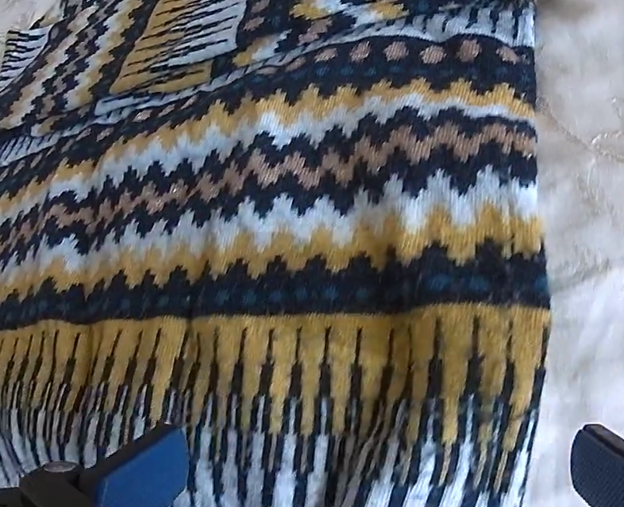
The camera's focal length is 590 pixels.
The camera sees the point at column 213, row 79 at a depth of 31.7 centimetres.
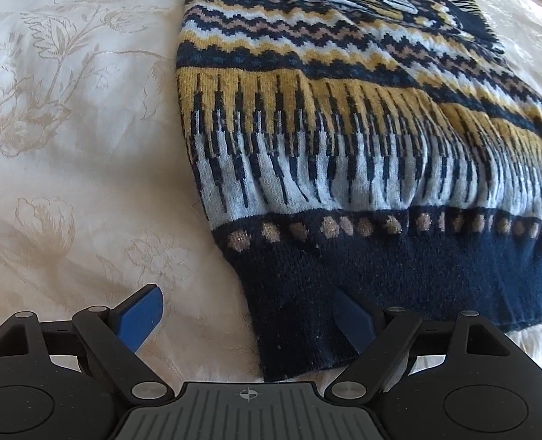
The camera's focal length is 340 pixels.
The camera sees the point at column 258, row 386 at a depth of 6.2 centimetres.
